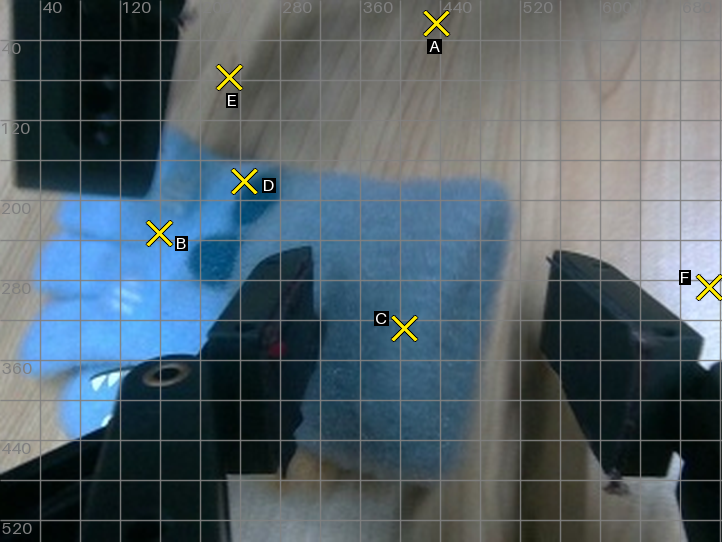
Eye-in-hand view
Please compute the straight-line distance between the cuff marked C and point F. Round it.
~7 centimetres
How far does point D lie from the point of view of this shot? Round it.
Its depth is about 13 centimetres.
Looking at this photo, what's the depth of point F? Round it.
11 centimetres.
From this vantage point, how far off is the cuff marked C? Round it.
Approximately 10 centimetres.
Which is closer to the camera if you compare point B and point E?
It's point B.
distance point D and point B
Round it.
About 3 centimetres, straight-line.
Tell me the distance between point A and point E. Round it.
My estimate is 8 centimetres.
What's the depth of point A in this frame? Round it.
16 centimetres or so.
